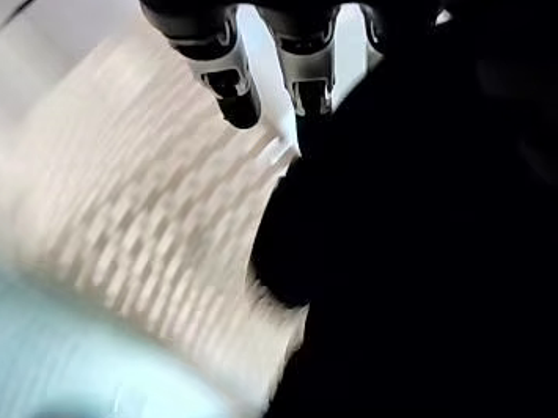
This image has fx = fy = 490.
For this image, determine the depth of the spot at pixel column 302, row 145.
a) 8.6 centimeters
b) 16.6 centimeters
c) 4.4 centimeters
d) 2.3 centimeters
b) 16.6 centimeters
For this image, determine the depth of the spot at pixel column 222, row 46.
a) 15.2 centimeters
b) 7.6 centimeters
a) 15.2 centimeters
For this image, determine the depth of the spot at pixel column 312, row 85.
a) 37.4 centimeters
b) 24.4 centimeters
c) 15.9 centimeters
c) 15.9 centimeters
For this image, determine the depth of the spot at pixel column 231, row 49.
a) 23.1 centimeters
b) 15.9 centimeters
b) 15.9 centimeters
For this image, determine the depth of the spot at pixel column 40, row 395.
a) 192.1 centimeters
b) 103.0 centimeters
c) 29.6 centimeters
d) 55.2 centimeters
c) 29.6 centimeters
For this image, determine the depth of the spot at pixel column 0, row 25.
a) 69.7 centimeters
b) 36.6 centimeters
a) 69.7 centimeters
